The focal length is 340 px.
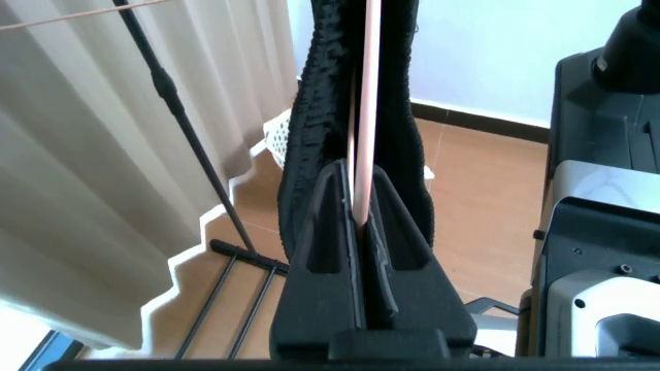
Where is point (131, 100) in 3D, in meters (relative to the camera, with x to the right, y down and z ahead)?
(-0.488, -0.213, 0.823)

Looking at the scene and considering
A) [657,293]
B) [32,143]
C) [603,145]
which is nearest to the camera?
[657,293]

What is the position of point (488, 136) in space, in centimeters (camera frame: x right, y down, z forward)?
(76.2, -23.6, 158.2)

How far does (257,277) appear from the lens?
129.2 cm

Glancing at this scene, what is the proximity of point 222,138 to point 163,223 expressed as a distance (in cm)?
33.9

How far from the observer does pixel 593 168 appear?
0.331 meters

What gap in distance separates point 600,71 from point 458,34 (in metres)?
1.078

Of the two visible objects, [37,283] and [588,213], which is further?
[37,283]

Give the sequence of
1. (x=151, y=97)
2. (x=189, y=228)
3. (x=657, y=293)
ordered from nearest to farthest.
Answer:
(x=657, y=293) < (x=151, y=97) < (x=189, y=228)

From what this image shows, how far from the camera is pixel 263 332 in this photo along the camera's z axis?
1156 mm

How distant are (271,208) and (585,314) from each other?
4.238 feet

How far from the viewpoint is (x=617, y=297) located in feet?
0.894

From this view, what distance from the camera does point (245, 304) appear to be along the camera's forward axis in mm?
1229

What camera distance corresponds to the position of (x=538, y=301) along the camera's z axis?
0.300 m

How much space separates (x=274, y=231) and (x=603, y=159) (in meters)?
1.201

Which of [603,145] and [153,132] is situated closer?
[603,145]

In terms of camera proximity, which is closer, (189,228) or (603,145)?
(603,145)

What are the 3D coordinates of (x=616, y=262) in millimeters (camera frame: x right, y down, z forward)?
(262, 69, 300)

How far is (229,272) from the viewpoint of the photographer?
4.315ft

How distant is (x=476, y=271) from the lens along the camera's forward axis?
1.179 m

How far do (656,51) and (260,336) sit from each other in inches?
46.90

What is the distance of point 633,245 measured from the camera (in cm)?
30.1

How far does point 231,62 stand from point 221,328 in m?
0.916
